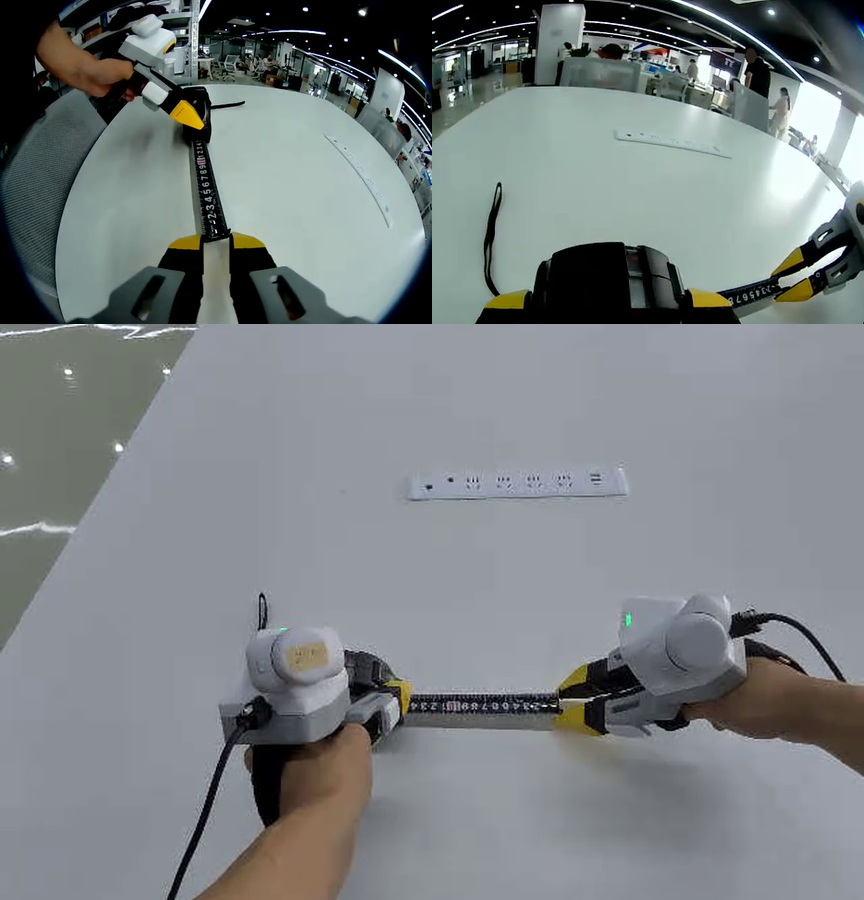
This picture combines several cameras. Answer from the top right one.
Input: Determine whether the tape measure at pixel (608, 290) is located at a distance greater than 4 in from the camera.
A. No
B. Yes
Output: A
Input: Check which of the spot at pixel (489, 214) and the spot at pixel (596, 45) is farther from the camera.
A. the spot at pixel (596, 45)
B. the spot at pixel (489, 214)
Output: A
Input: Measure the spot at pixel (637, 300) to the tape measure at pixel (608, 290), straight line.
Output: 0.5 in
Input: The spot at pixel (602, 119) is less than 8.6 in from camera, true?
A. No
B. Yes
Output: A
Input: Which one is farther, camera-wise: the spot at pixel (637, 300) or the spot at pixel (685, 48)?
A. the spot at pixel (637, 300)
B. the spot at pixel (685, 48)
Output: B
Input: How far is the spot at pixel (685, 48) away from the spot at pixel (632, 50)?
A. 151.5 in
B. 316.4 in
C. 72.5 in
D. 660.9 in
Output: C
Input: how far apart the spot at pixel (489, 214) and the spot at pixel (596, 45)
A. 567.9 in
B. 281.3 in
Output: B
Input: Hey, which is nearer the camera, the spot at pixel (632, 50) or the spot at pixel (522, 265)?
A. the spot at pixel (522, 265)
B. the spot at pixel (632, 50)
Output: A
